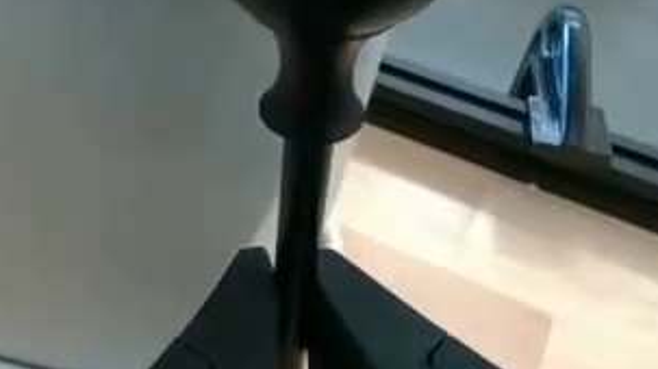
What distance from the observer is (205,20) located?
0.084m

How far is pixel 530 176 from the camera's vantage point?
0.263m

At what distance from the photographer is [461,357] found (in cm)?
7.4

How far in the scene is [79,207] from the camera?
0.342ft

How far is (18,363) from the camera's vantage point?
160 millimetres

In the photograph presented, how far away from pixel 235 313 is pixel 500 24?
6.364 ft

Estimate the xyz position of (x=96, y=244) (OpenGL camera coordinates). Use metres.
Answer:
(-0.038, -0.010, -0.113)

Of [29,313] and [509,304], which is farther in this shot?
[509,304]

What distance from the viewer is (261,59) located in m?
0.092

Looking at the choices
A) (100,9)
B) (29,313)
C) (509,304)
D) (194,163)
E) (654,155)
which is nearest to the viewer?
(100,9)

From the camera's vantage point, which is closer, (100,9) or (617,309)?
(100,9)

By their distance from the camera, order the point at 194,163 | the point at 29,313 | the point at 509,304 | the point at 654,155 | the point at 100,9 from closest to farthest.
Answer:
the point at 100,9, the point at 194,163, the point at 29,313, the point at 509,304, the point at 654,155

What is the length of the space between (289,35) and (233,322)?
32 millimetres

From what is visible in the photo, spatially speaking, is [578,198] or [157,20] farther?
[578,198]

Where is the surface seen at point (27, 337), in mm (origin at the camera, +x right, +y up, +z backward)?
(-64, -32, -144)

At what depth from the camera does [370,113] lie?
0.275 metres

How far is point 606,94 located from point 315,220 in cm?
178.6

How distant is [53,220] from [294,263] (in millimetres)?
39

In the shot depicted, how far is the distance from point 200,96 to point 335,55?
26 millimetres

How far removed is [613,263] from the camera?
244 millimetres

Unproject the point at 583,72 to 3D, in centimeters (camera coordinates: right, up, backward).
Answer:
(8.8, 3.9, -26.2)

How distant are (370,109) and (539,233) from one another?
0.246ft

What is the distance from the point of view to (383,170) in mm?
260
